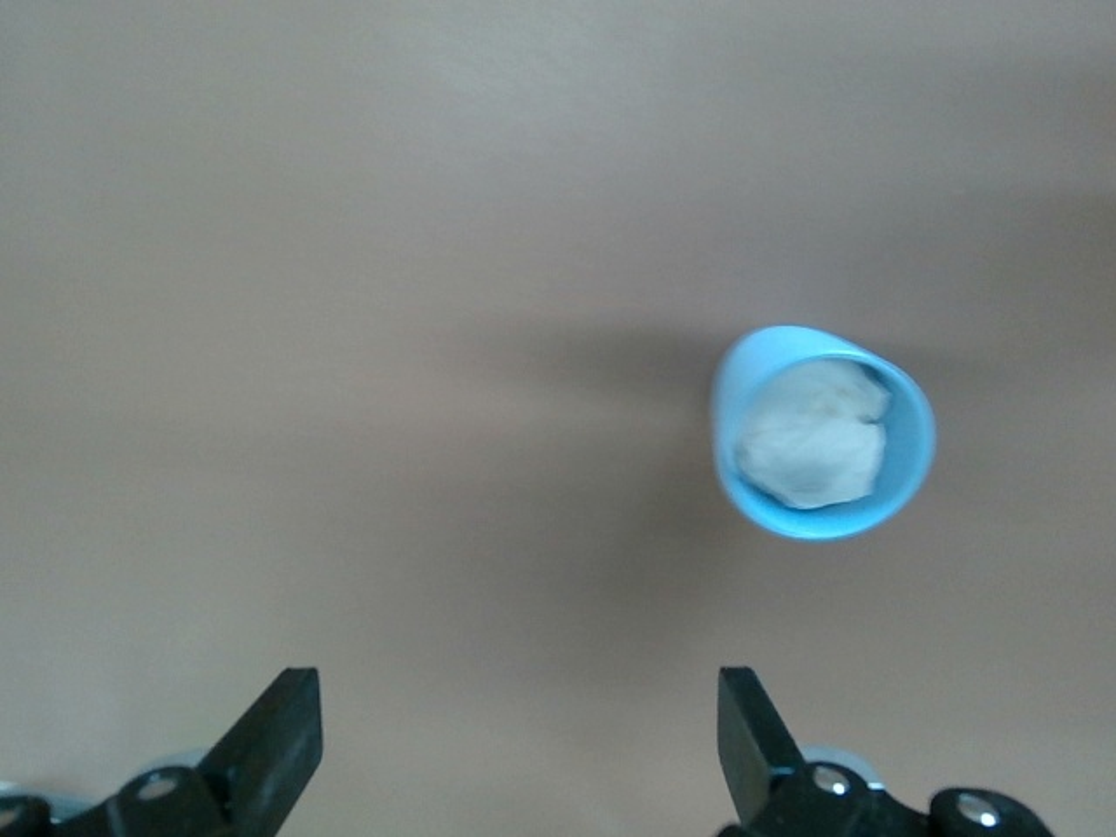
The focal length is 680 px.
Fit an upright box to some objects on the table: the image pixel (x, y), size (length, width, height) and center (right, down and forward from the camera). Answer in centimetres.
- blue plastic cup: [748, 365]; [8.0, 7.7, 9.6]; [11.1, -0.2, 30.5] cm

